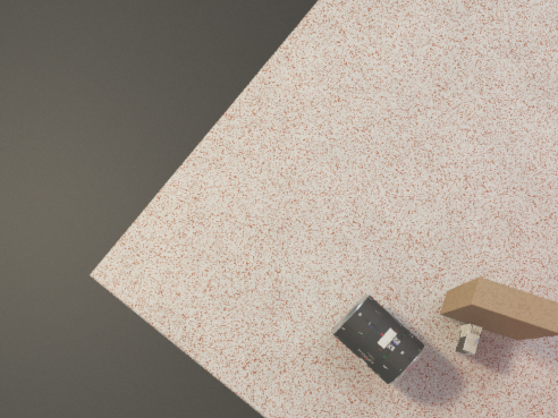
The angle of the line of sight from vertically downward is 12 degrees.
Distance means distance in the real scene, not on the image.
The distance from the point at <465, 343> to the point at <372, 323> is 132 millimeters.
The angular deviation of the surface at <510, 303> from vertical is 90 degrees.
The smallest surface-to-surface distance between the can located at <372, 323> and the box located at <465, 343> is 49 millimeters.
